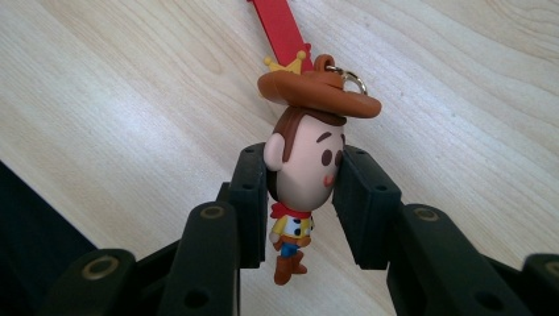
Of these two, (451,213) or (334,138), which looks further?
(451,213)

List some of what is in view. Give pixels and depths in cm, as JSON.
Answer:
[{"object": "small cowboy-figure keychain", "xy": [305, 165], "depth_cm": 9.2}]

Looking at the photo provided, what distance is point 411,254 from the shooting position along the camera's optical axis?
6.3 cm

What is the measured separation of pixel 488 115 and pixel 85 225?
257 millimetres

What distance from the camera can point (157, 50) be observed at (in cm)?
17.6

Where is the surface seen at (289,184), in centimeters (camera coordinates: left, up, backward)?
(-0.3, -0.9, -9.3)

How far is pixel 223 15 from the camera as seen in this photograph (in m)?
0.174

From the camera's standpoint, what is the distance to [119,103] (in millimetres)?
178

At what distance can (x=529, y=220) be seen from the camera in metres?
0.170

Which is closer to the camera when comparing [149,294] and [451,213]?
[149,294]

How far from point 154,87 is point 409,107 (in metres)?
0.155

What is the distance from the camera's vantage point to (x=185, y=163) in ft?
0.580

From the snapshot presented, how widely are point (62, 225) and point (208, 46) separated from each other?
0.172 metres

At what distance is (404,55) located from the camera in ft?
0.559

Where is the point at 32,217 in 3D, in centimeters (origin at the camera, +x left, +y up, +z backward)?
(18.9, -4.6, -21.8)

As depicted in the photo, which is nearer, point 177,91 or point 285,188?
point 285,188

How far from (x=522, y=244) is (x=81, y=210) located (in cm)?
27.2

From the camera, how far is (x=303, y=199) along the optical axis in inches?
3.68
